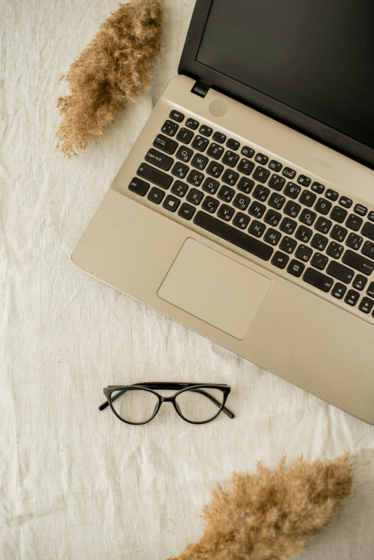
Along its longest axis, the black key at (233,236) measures 9 cm.
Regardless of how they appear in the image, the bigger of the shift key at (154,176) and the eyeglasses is the eyeglasses.
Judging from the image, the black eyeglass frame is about 13 cm long.
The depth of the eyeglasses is 59 cm.
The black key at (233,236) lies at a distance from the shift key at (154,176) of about 10 cm.
